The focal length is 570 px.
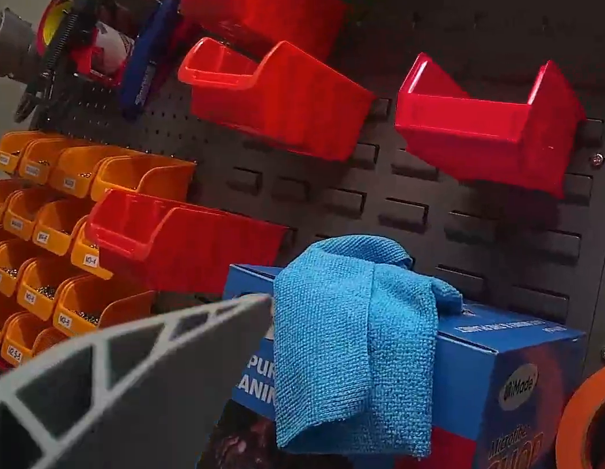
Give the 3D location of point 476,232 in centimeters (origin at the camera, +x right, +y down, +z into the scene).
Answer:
(14.7, 0.2, 48.0)

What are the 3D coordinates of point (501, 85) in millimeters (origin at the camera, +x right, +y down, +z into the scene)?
(177, -136, 486)

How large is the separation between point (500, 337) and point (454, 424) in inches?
2.26

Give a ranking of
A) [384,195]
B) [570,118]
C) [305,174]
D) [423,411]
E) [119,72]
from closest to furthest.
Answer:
1. [423,411]
2. [570,118]
3. [384,195]
4. [305,174]
5. [119,72]

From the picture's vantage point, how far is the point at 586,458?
1.143 ft

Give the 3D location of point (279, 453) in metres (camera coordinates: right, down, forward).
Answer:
(-0.014, 0.118, 0.319)

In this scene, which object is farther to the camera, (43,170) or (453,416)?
(43,170)

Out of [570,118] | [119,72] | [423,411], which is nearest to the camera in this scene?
[423,411]

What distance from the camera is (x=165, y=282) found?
1.699 ft

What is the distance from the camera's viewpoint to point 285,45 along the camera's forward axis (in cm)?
46.1

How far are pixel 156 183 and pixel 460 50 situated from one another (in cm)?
36.9

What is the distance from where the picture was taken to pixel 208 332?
0.095 m

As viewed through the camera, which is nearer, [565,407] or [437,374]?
[437,374]

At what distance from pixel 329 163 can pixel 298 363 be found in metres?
0.349

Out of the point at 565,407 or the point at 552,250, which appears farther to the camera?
the point at 552,250

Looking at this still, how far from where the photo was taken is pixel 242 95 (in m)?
0.462

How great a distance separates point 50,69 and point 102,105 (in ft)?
0.597

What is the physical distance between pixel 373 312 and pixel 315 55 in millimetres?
406

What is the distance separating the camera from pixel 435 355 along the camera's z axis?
26.7 cm

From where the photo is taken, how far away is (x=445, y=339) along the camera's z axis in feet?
0.868

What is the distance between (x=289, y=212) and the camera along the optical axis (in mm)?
620

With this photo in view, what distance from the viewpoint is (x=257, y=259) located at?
0.591 meters

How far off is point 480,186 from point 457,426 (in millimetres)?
275
